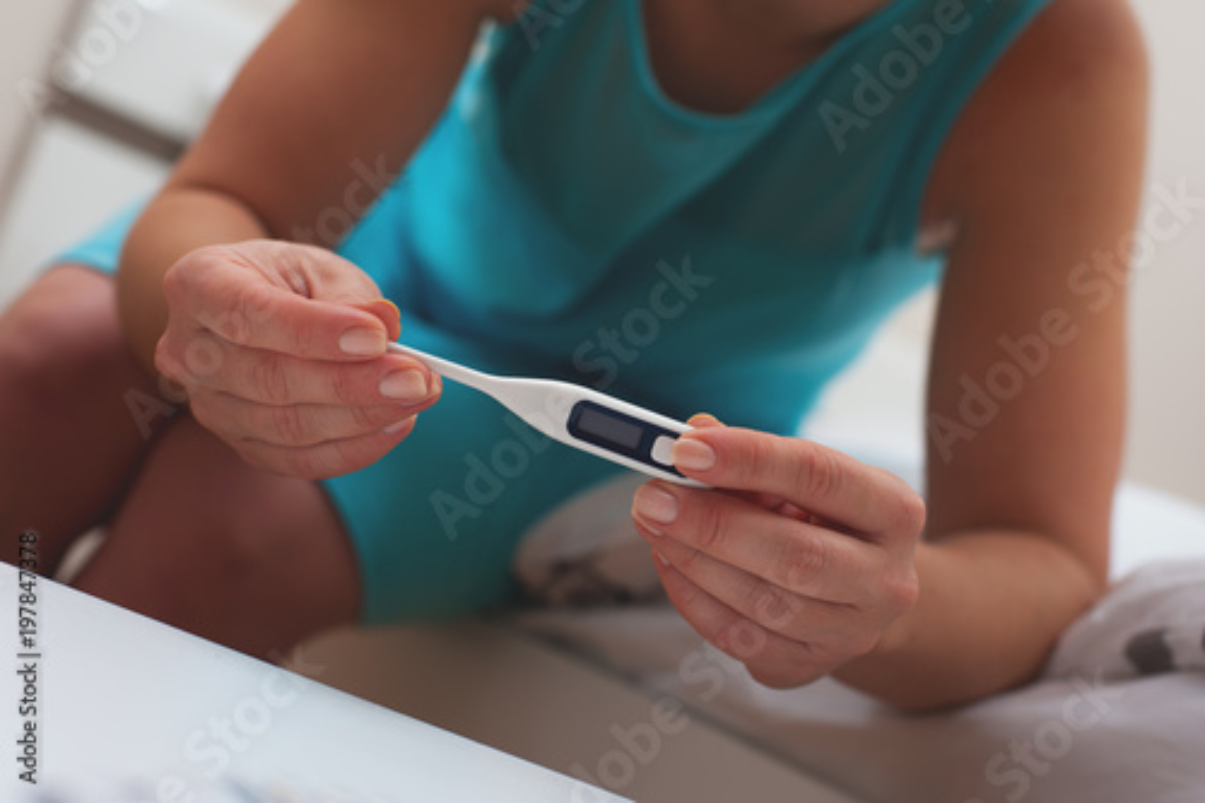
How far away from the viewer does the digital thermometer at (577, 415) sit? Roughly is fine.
55 centimeters
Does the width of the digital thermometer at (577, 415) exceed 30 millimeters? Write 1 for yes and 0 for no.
0
